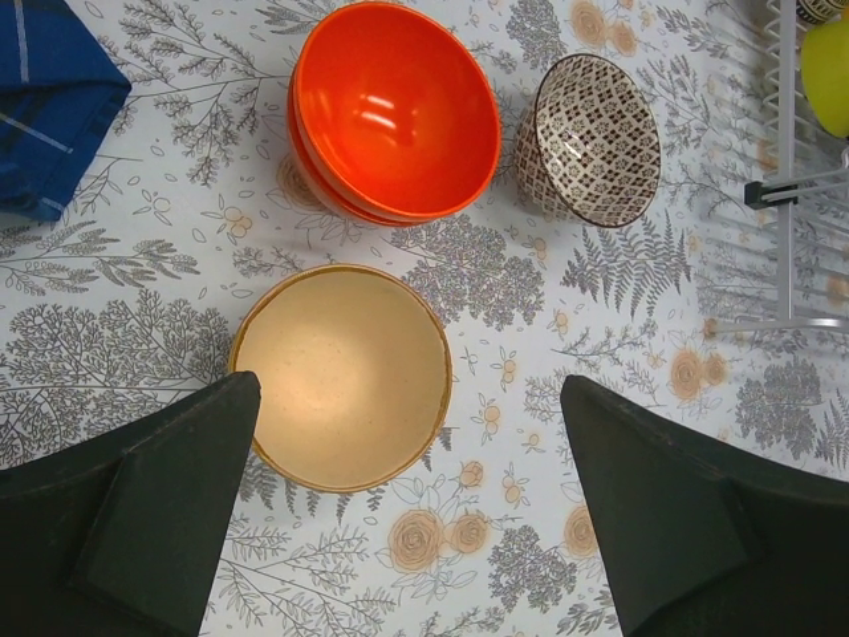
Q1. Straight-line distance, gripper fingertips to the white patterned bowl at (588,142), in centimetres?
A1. 32.1 centimeters

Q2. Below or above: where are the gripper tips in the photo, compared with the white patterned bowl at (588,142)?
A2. below

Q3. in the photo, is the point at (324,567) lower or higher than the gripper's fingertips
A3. lower

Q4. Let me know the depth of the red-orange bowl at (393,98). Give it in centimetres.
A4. 28.8 centimeters

